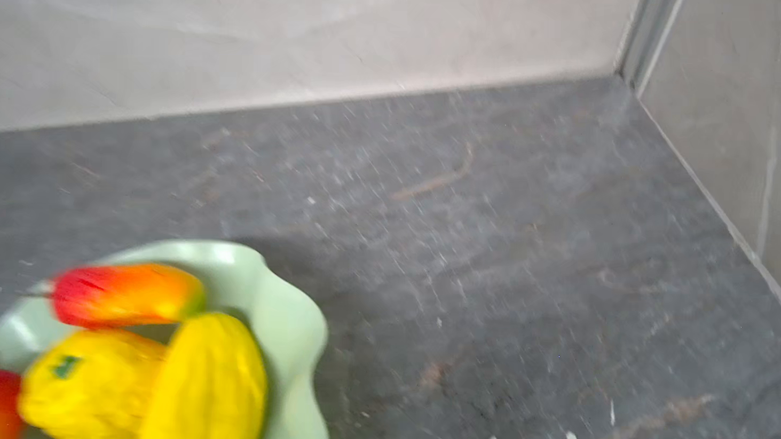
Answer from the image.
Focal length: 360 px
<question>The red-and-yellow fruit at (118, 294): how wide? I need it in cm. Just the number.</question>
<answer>3.3</answer>
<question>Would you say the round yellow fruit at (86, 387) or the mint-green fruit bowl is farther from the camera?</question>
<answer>mint-green fruit bowl</answer>
